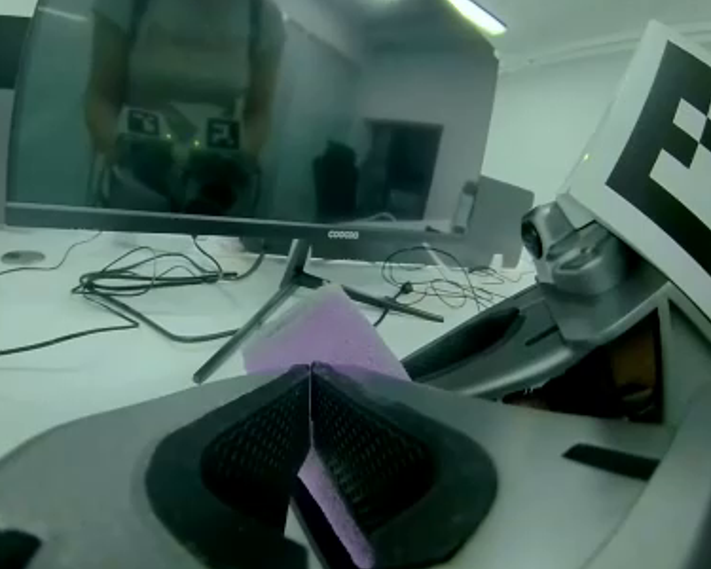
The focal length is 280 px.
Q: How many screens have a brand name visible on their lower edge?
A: There is one screen with a visible brand name.
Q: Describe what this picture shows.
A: A gripper's dark textured fingers are near a purple, sponge-like block on a white table, with a monitor, loose cables and another device bearing a black-and-white marker around it.
Q: State how much farther from the camera the spot at (332, 12) is than the point at (334, 351). Reply in plain English.
A: by 6.6cm
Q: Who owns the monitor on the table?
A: Can't tell from the photo.
Q: For the spot at (241, 207) and the spot at (330, 378), whose distance to the camera is larger? Reply in plain English.
A: The spot at (241, 207) lies farther out.
Q: Could you estimate how far the spot at (283, 82) is from the camera? Reply in plain English.
A: The depth is 19.9cm.
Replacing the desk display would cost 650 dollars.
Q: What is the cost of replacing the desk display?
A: Replacing it would cost 650 dollars.
